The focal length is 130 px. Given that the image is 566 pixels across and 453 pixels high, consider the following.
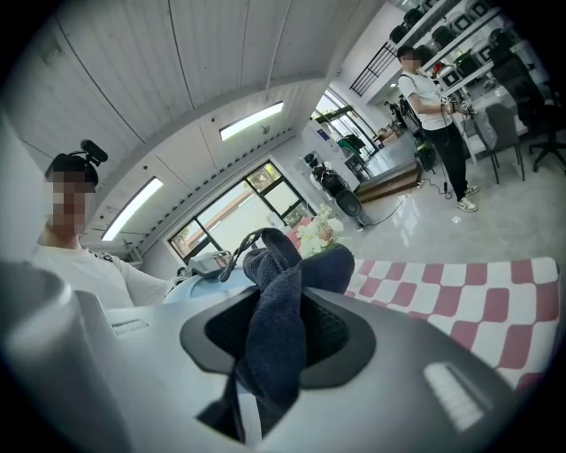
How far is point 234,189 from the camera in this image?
11.279 ft

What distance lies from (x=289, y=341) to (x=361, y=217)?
2511 mm

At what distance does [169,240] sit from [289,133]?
14.939ft

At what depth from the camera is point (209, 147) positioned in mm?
2091

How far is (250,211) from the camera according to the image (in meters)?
3.46

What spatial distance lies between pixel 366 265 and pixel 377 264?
0.05m

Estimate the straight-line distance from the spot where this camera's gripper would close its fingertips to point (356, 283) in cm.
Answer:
54.4

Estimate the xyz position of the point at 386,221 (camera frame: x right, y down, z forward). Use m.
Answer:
(1.689, -0.004, 1.767)

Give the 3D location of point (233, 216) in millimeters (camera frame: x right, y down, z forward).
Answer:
(-1170, -144, 3355)

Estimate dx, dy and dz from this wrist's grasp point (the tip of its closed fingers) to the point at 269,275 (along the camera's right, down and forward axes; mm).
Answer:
(-1, -11, -6)

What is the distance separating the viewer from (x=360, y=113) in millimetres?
4385

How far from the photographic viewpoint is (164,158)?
4.978 ft

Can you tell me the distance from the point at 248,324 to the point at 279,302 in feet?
0.10

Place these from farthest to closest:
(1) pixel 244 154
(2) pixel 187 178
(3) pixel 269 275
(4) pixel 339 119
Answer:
(4) pixel 339 119 → (1) pixel 244 154 → (2) pixel 187 178 → (3) pixel 269 275

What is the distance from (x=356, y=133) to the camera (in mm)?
4317

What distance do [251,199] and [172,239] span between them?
234.5 cm

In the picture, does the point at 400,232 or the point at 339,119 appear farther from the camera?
the point at 339,119

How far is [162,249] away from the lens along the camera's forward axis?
264.9 cm

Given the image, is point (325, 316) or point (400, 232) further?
point (400, 232)

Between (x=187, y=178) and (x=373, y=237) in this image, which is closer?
(x=373, y=237)

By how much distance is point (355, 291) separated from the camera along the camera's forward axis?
0.46m

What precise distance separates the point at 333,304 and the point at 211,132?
260.4 centimetres

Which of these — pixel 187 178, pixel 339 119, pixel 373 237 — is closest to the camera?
pixel 373 237

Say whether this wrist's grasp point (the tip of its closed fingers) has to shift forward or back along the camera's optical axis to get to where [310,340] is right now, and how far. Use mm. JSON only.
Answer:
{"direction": "back", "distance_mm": 26}

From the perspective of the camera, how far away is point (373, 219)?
82.86 inches

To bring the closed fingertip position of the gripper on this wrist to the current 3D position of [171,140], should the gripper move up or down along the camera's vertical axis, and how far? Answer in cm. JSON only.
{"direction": "up", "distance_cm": 103.8}

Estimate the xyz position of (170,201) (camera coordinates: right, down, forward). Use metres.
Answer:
(-2.329, -0.440, 2.383)
